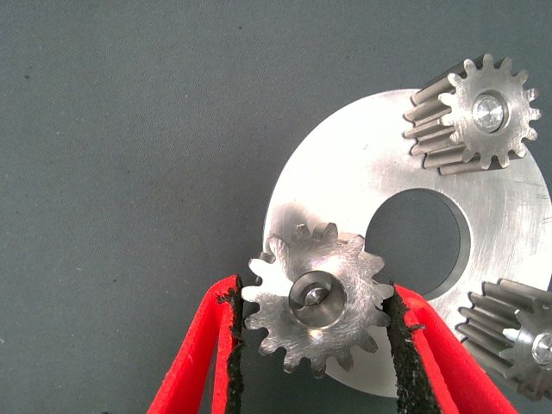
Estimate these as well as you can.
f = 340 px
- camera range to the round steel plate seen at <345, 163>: 0.14 m
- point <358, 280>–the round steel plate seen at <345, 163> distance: 0.07 m
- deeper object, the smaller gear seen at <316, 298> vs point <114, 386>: point <114, 386>
